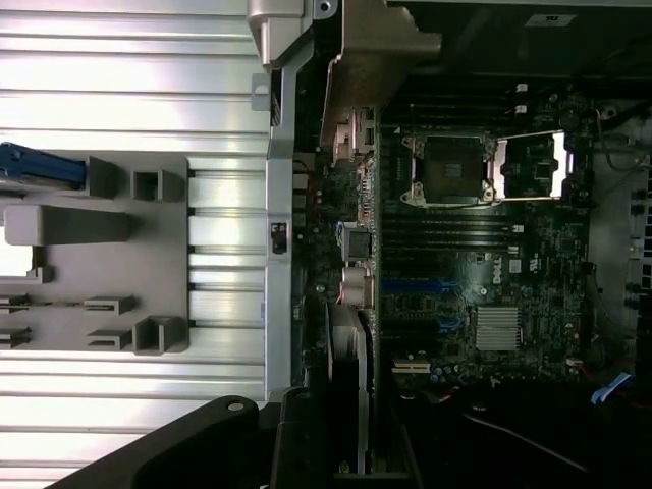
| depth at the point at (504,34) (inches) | 12.2 |
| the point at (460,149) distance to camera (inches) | 15.6 |
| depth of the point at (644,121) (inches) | 16.2 |
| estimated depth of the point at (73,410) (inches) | 17.0 |
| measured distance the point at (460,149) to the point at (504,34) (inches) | 4.4 |
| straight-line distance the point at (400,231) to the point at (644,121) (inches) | 11.0 |
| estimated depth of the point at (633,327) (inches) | 16.1 |
